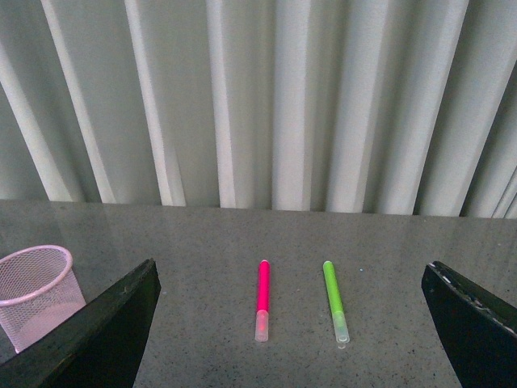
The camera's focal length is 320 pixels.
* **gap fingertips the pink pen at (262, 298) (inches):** 13.5
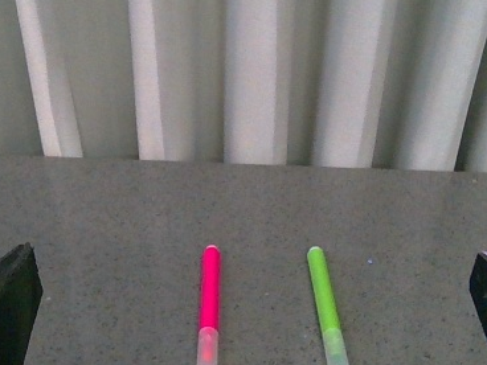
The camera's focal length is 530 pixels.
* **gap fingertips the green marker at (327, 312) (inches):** 13.9
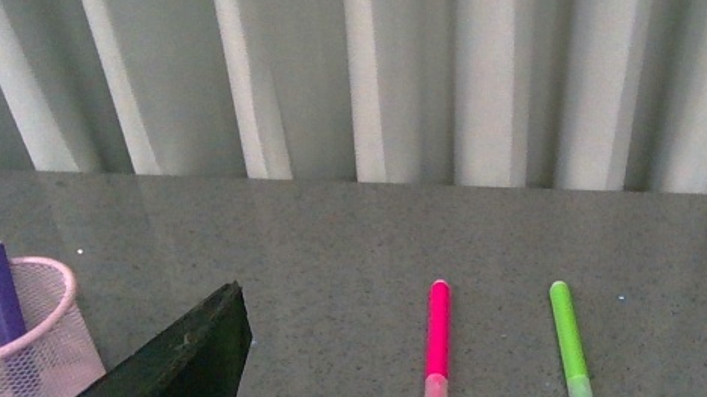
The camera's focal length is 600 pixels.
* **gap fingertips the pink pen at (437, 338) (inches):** 13.6
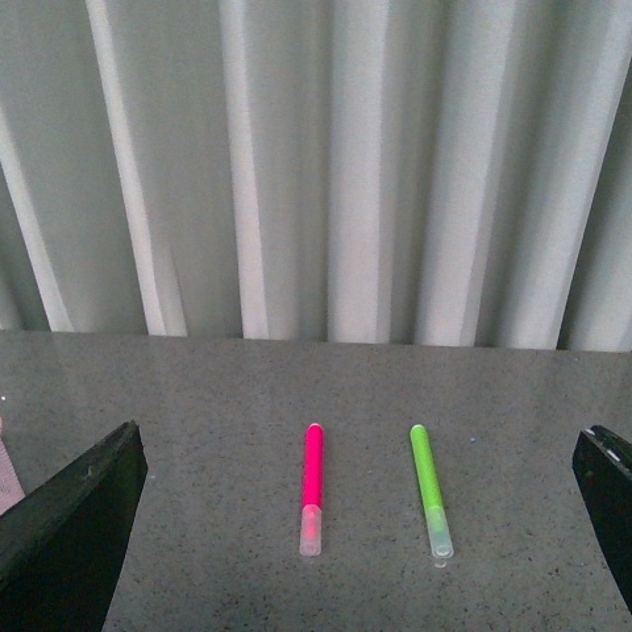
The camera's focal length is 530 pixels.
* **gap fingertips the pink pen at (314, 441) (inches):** 15.0
